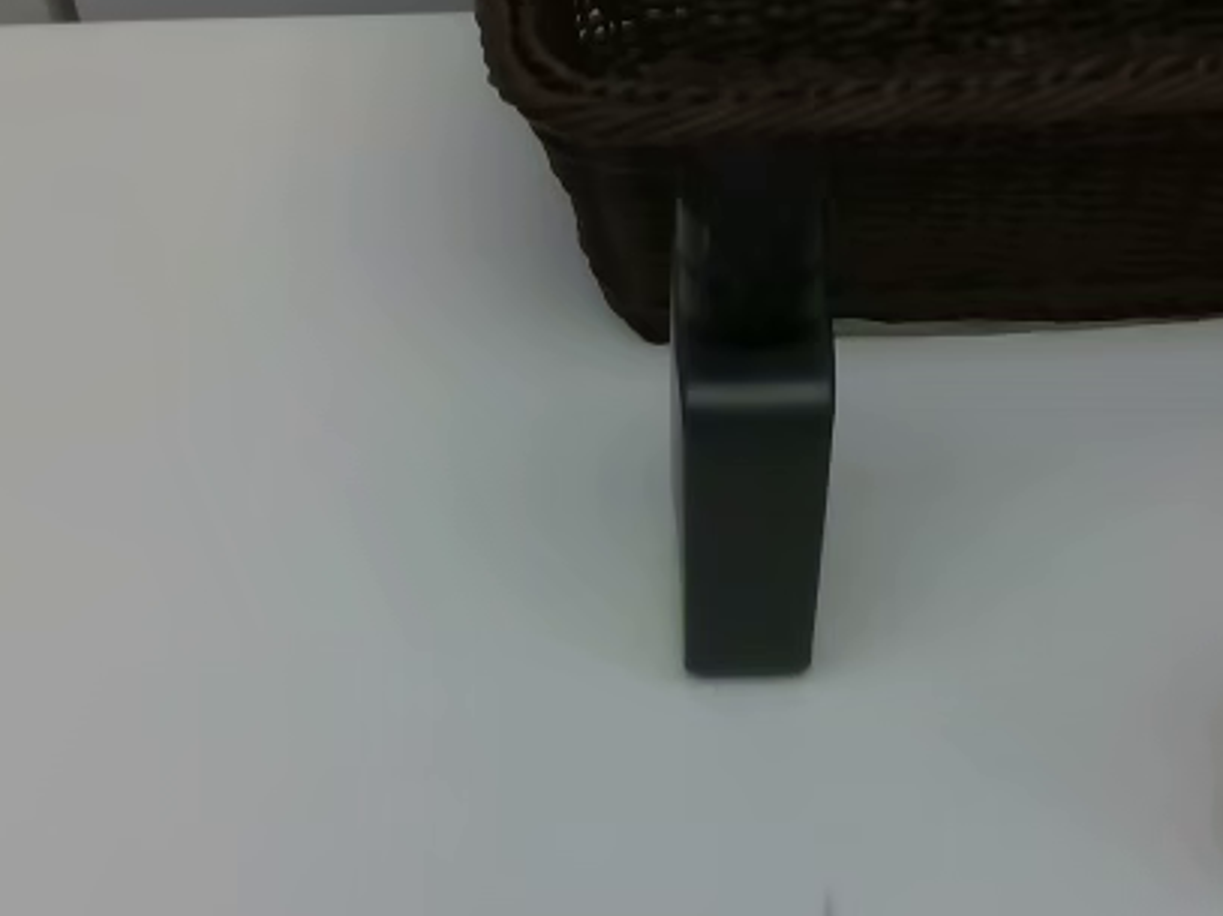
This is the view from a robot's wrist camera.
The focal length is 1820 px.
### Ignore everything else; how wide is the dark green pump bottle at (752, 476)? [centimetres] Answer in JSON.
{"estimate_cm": 3.4}

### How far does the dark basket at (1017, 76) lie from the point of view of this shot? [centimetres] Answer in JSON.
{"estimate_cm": 46.9}

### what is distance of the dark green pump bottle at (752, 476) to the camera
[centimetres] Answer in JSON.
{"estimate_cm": 40.1}

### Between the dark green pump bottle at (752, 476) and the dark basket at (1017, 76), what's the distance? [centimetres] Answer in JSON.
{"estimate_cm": 14.4}

